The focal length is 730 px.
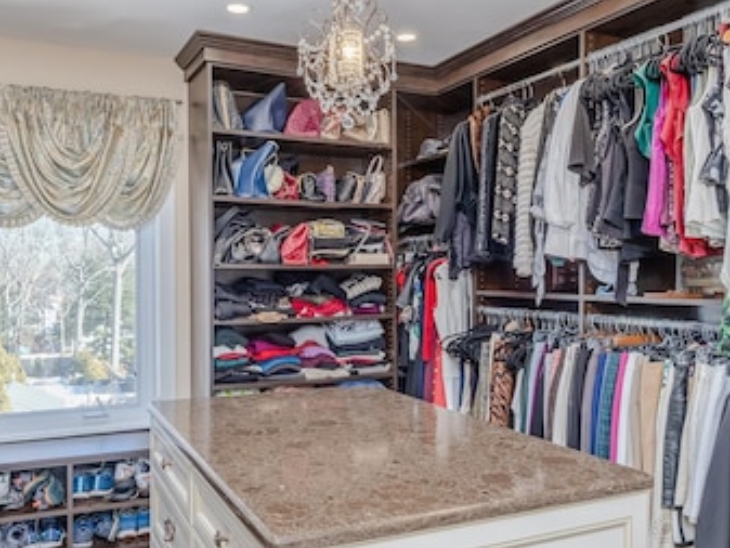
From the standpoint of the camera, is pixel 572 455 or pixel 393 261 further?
pixel 393 261

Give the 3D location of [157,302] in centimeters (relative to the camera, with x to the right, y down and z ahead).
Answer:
(-111, 15, 383)

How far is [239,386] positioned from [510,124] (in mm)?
1815

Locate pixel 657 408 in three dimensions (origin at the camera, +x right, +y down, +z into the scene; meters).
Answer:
(1.00, 0.46, 2.49)

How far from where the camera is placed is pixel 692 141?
236cm

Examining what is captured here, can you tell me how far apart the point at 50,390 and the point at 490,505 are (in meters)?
3.01

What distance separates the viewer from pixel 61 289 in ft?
12.1

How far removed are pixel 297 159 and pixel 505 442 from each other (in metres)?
2.64

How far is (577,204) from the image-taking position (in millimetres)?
2846

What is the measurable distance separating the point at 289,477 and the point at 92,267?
2.67m

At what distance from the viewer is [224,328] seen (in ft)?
11.9

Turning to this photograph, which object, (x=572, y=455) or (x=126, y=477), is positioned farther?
(x=126, y=477)

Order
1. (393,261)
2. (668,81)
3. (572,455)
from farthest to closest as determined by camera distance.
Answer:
(393,261), (668,81), (572,455)

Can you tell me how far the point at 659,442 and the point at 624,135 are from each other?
1091 millimetres

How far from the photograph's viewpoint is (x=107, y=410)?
3.77 meters

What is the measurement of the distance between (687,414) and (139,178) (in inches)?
107

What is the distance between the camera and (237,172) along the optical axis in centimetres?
363

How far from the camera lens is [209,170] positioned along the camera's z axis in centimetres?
351

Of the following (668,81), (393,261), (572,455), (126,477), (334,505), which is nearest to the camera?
(334,505)

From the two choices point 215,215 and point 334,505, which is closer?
point 334,505

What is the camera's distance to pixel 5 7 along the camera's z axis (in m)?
3.10

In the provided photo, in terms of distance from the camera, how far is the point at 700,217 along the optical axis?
2.29m

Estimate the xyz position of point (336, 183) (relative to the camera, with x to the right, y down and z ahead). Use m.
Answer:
(-0.16, -0.50, 4.03)
